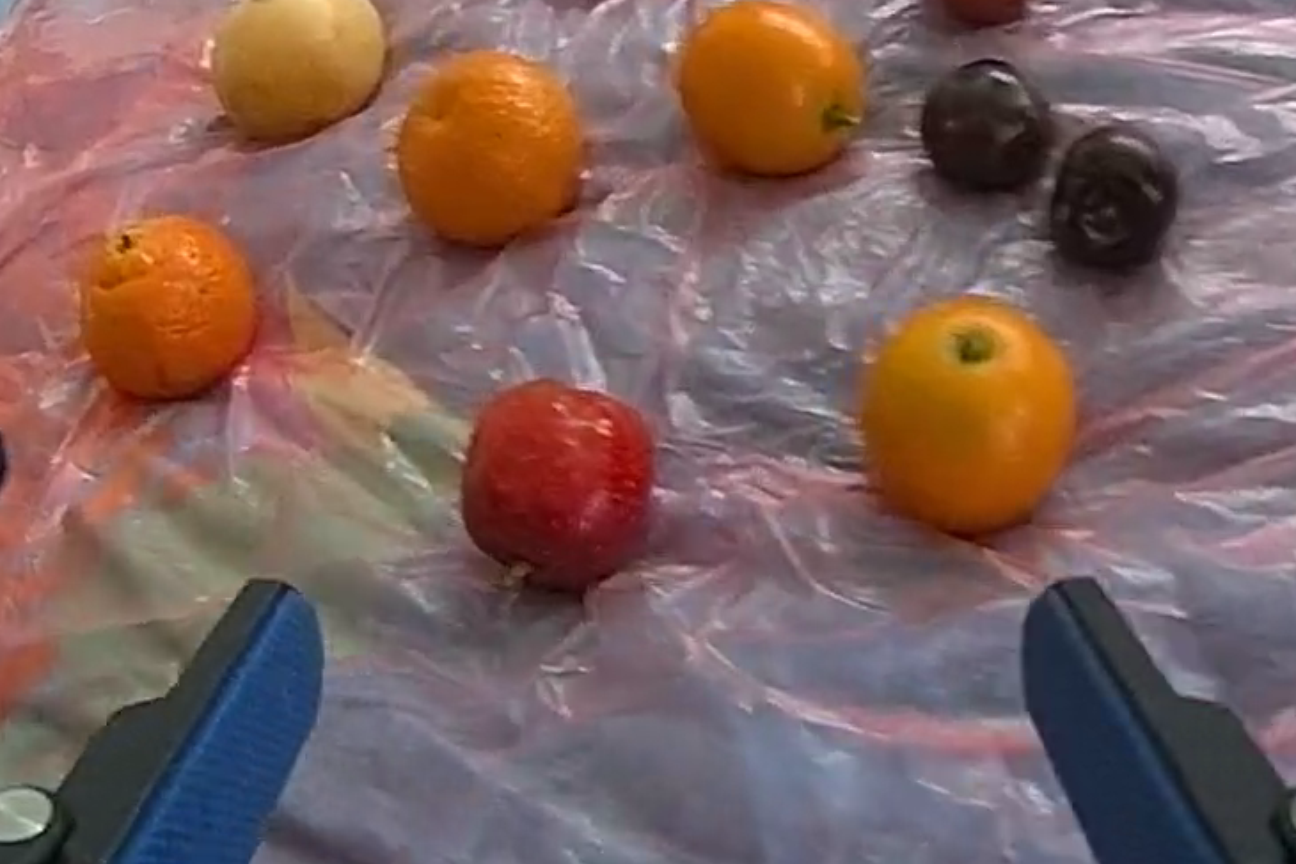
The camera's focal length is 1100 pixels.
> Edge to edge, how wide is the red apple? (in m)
approx. 0.033 meters
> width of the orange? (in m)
approx. 0.036 meters
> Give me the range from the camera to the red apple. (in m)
approx. 0.177 meters
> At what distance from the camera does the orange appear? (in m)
approx. 0.166 meters
